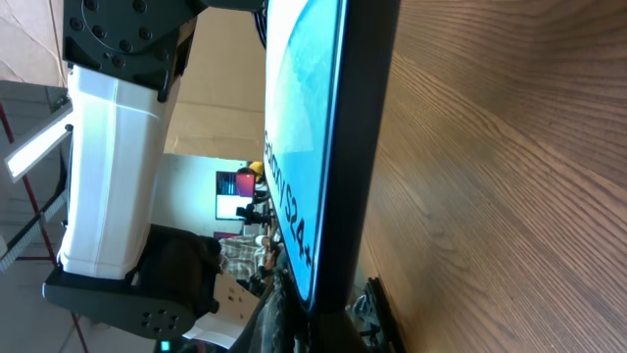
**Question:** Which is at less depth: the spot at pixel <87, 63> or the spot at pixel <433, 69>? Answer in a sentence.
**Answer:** That would be the spot at pixel <87, 63>.

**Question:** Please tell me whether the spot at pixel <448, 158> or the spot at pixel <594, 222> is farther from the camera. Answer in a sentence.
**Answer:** The spot at pixel <448, 158> lies farther out.

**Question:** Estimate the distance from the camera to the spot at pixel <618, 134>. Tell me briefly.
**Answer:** Depth: 227 millimeters.

